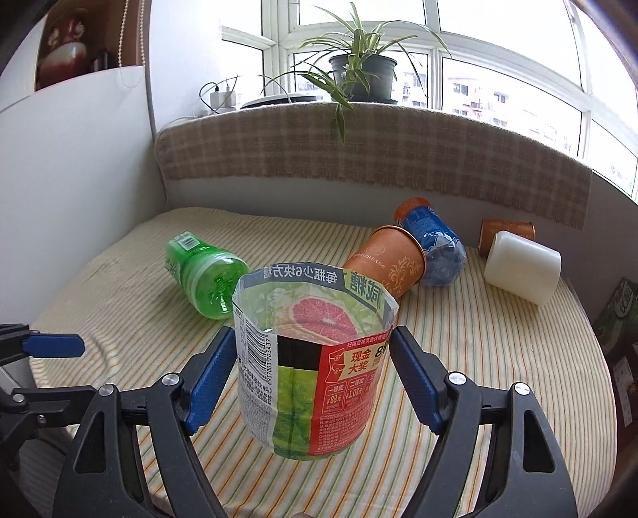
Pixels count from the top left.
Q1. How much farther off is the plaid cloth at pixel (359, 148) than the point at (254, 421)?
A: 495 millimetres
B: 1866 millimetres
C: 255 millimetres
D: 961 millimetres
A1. C: 255 millimetres

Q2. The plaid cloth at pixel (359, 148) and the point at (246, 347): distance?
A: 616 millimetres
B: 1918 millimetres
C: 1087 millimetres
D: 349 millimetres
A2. D: 349 millimetres

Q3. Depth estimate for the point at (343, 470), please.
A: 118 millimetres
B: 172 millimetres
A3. A: 118 millimetres

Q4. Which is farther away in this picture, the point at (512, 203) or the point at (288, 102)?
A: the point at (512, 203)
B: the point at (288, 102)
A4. B: the point at (288, 102)

